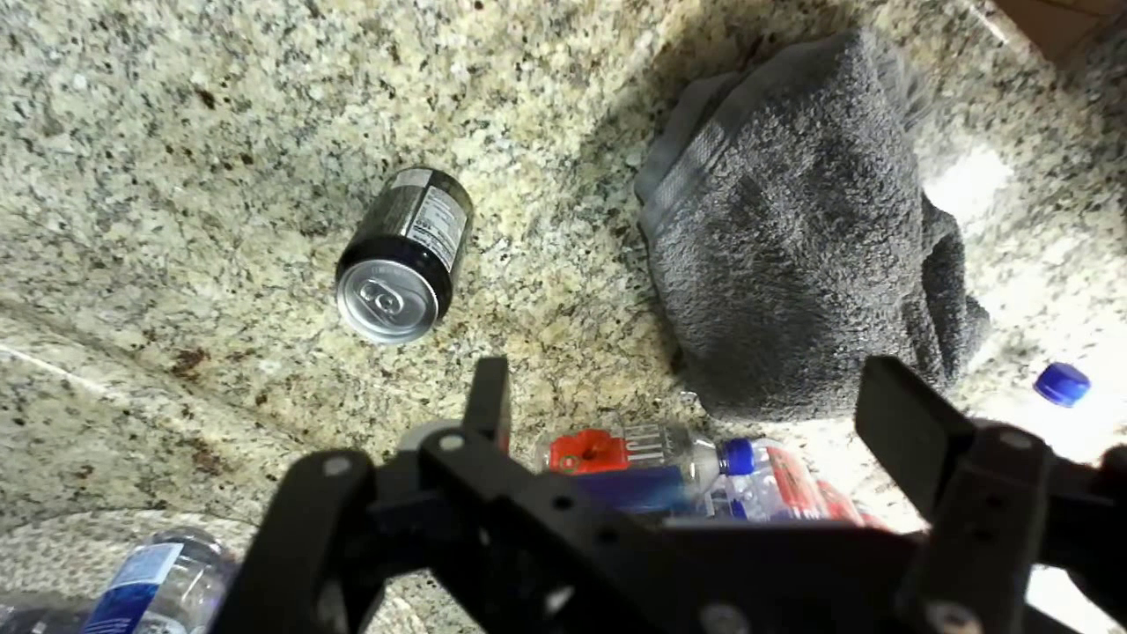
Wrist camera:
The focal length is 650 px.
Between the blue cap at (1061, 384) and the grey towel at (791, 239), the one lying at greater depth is the blue cap.
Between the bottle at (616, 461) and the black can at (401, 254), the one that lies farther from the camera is the bottle.
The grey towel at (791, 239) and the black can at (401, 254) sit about 219 mm from each other.
